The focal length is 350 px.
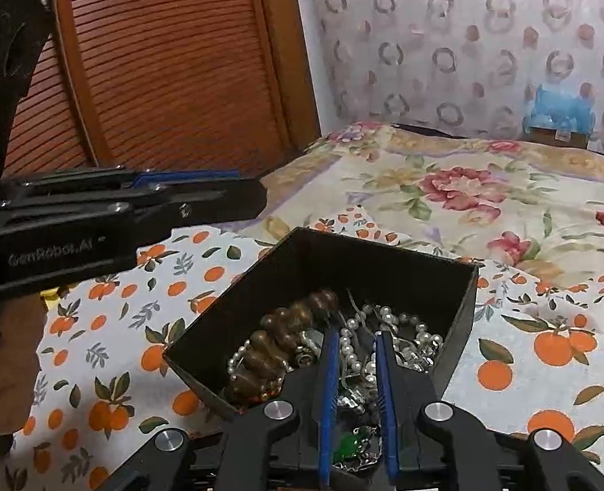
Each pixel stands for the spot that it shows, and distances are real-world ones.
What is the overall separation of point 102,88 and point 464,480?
99.1 centimetres

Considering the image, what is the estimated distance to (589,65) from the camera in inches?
44.94

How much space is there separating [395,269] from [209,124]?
1001mm

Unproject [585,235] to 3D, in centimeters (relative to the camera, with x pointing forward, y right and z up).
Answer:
(61.9, 64.1, 2.9)

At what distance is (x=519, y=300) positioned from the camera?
51.3 centimetres

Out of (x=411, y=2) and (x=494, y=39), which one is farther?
(x=411, y=2)

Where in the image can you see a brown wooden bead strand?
(284,333)

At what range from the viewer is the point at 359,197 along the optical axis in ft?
3.242

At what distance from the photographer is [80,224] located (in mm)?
78

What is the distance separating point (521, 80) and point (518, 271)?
1.445 metres

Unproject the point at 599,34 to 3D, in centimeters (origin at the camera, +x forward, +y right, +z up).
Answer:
(101.7, 137.1, 106.2)

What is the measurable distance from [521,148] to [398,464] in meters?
1.263

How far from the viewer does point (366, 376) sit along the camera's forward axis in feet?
0.610

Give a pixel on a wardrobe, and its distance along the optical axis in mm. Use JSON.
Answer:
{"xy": [158, 41], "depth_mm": 827}

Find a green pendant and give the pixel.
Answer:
[353, 443]

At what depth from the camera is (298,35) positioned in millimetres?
1900

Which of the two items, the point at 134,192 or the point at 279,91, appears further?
the point at 279,91

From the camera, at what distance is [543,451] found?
5.3 centimetres

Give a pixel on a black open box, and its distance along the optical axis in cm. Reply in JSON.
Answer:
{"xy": [405, 270], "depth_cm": 20.2}

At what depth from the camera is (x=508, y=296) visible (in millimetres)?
529

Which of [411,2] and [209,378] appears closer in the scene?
[209,378]
